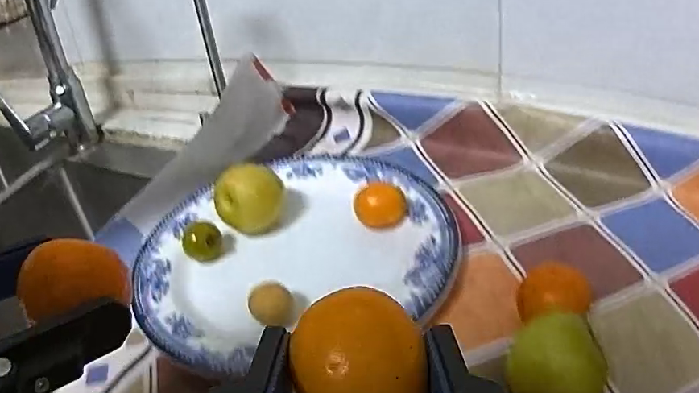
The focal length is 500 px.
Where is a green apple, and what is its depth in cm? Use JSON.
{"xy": [249, 191], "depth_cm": 32.8}
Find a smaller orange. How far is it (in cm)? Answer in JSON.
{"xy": [552, 285], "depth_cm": 24.2}
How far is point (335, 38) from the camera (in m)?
0.445
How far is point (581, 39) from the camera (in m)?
0.346
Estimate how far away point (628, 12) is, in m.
0.315
